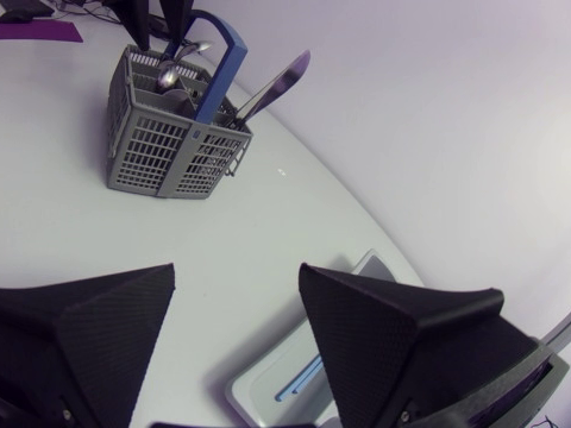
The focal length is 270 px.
Operator: What's the range from the camera to the spot at 357,322, in centimeters? No need to be exact. Leave out the unit.
Robot: 7
Operator: which is nearer, the spot at 175,144 or the spot at 265,62
Robot: spot at 175,144
Operator: From the camera's point of view, is the spot at 413,269 or the spot at 94,70 farther away?
Robot: spot at 413,269
Operator: Depth ordering question: the spot at 393,228 in front of the spot at 289,253 relative to the camera?
Robot: no
